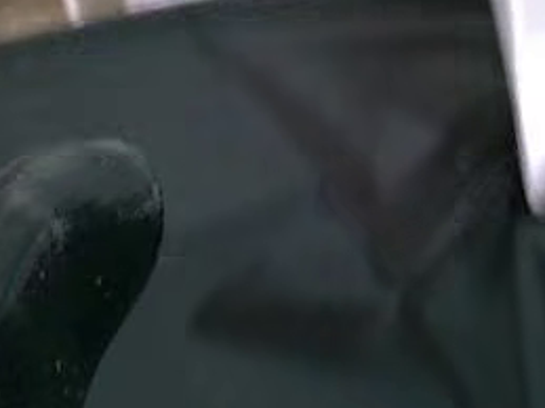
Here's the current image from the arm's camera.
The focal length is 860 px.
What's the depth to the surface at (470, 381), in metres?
0.229 metres

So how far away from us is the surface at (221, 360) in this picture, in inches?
10.2 inches

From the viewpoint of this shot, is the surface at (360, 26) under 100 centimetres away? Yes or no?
yes

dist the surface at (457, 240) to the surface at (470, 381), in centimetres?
7.0 centimetres

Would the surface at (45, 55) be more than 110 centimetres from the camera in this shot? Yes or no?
no

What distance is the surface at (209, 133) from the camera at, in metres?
0.402 metres

